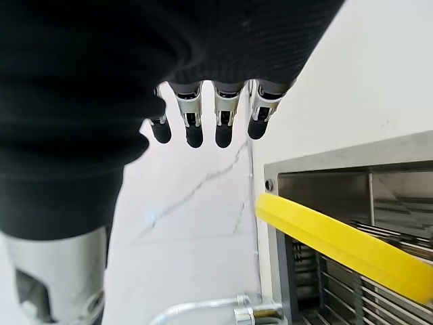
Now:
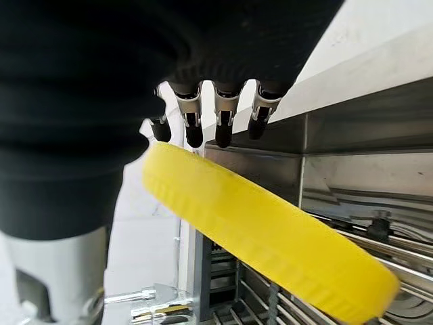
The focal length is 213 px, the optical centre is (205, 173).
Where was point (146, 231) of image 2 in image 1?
[230, 246]
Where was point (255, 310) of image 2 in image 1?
[341, 313]
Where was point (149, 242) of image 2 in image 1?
[233, 256]
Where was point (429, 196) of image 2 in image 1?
out of view
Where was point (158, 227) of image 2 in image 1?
[239, 243]
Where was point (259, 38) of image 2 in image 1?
on the gripper
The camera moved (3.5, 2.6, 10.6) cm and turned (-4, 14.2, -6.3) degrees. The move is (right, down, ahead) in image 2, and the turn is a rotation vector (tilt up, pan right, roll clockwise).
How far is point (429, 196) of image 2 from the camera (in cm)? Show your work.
Same point in image 1: out of view, so can't triangulate
Depth by eye ≈ 22.4 cm
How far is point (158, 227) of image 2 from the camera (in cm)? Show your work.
Same point in image 1: (239, 243)
Lens distortion: small
Corrected for the turn = (239, 243) rotated by (4, -14.2, 6.3) degrees = (179, 227)
Parallax in x = 179 - 158 = 21 px
Pixels from centre = 179 - 205 = -26 px
Depth = (focal length * move right - pixels from centre * move ahead) / parallax = (213 * 3.5 - (-26) * 10.6) / 21 = (745.5 - (-275.6)) / 21 = 1021.1 / 21 = 48.6 cm
